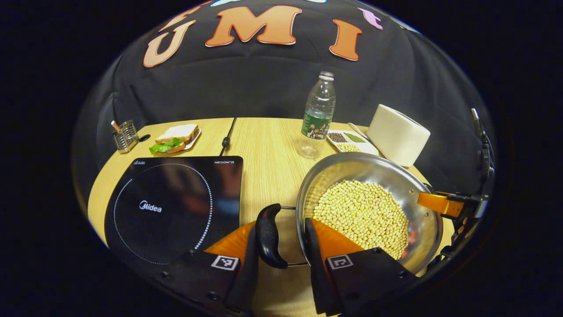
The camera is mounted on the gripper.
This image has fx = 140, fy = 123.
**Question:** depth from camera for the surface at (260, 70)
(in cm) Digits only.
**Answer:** 45.2

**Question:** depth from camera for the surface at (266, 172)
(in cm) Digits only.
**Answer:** 29.8

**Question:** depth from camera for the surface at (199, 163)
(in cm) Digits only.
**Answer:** 21.9

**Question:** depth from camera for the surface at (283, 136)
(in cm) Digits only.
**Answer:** 44.5

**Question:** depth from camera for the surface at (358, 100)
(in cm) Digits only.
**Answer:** 57.0

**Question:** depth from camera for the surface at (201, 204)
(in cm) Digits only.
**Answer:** 15.7

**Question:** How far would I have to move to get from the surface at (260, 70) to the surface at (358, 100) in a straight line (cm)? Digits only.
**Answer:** 48.9

